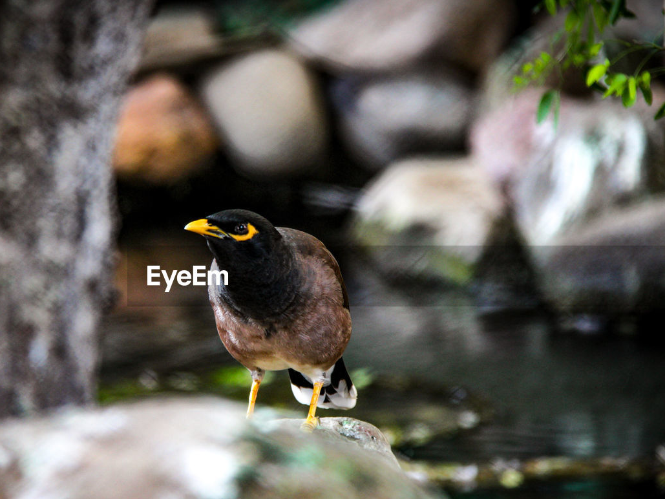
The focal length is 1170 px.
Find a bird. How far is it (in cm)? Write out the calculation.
Position in the image: (280, 306)
Edges: (227, 210), (335, 407)
Apparent size = sqrt((335 - 227)^2 + (407 - 210)^2) = 225 px
Actual size: about 19.2 cm
Depth = focal length * actual size / apparent size = 1170 * 19.2 / 225 = 99.8 cm
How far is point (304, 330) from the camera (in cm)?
100.2
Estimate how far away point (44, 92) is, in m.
0.926
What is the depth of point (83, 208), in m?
0.967
